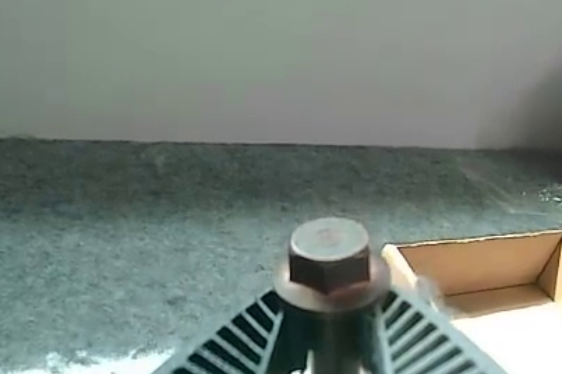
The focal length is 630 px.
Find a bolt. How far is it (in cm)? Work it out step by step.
Location: (331, 258)
Endpoints: (289, 256), (370, 256)
Apparent size = 370 - 289 = 81 px
Real size: about 1.5 cm
Distance = focal length * real size / apparent size = 630 * 1.5 / 81 = 11.7 cm
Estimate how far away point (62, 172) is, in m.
0.421
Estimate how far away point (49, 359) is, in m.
0.297
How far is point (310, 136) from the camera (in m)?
0.535
